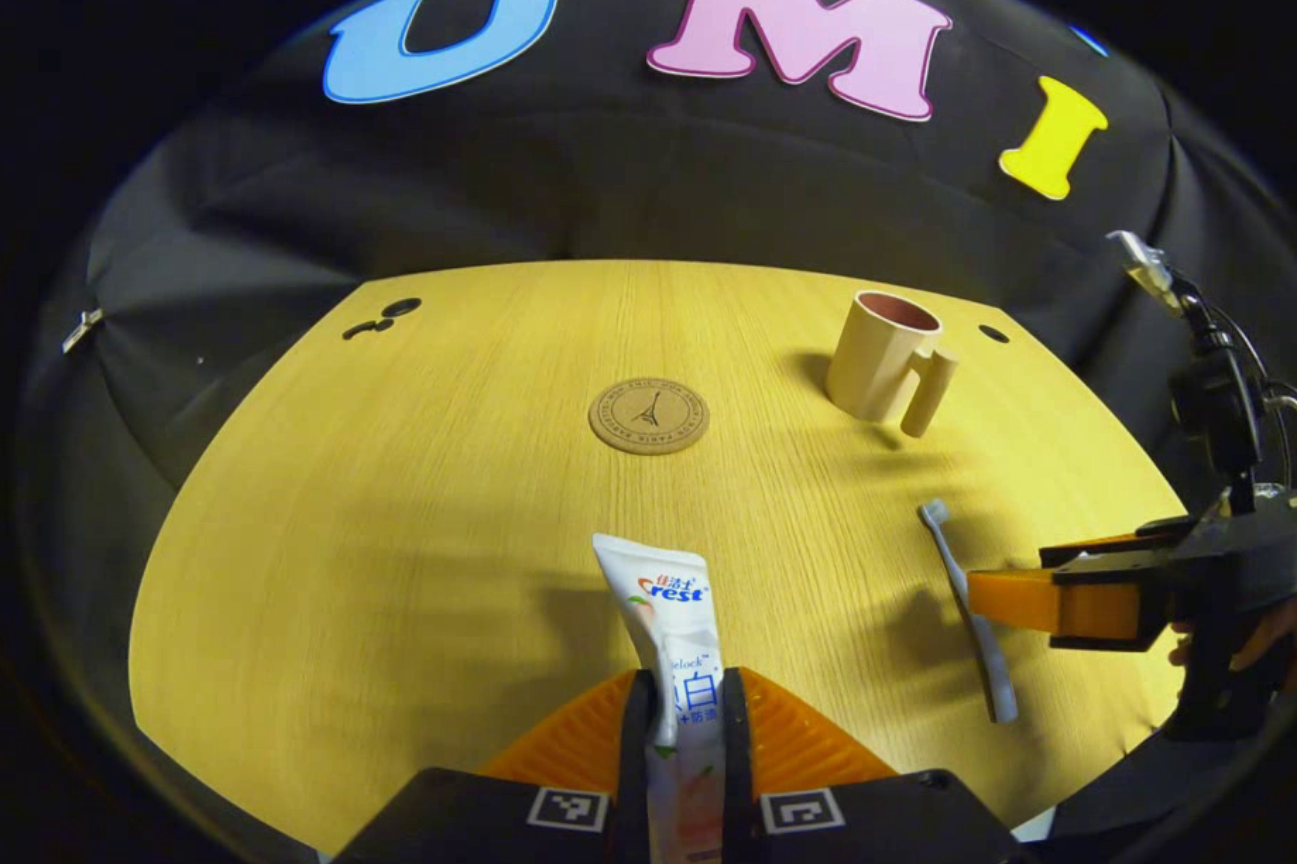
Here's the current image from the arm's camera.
width across the round brown cork coaster: 3.5 inches
more distant: the beige handled cup or the yellow wooden table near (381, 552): the beige handled cup
farthest of the round brown cork coaster and the white toothpaste tube: the round brown cork coaster
the pale grey toothbrush z-depth: 7.7 inches
